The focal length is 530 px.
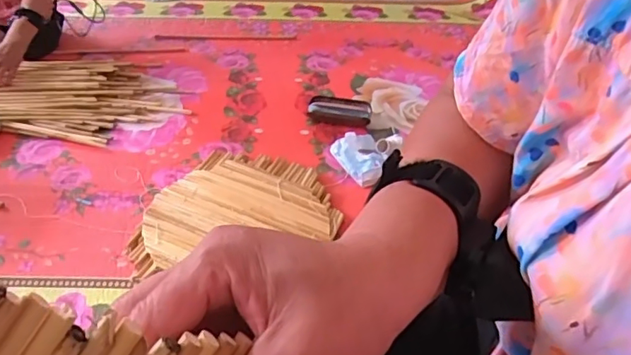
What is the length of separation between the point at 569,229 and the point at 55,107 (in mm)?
1210

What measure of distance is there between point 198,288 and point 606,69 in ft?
0.663

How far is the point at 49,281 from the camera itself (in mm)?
833

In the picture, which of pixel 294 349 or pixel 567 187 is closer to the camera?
pixel 294 349

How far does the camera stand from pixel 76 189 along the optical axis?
102.1 centimetres

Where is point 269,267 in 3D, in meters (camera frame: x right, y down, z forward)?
(-0.018, 0.034, 0.203)

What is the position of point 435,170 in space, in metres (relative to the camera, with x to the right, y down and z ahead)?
(0.066, -0.004, 0.308)

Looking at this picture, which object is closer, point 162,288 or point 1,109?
point 162,288

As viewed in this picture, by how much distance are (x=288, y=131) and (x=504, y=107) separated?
0.982 m

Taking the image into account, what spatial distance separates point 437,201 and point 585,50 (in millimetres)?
97

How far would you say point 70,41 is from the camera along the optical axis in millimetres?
1521

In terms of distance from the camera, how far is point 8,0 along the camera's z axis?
50.68 inches

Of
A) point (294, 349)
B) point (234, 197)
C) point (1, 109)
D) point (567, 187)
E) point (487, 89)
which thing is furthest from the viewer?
point (1, 109)

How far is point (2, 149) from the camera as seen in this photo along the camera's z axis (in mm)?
1094

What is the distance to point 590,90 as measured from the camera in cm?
26.0

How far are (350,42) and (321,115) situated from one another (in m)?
0.536

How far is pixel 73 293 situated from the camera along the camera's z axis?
825 millimetres

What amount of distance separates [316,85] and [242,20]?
1.634 feet

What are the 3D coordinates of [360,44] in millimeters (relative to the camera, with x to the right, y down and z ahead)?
(139, -430, 1712)

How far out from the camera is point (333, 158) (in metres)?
1.200

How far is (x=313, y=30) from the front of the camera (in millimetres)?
1763

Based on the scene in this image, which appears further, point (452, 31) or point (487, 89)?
point (452, 31)

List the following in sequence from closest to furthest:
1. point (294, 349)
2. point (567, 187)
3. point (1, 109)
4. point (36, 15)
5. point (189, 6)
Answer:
point (294, 349) → point (567, 187) → point (1, 109) → point (36, 15) → point (189, 6)
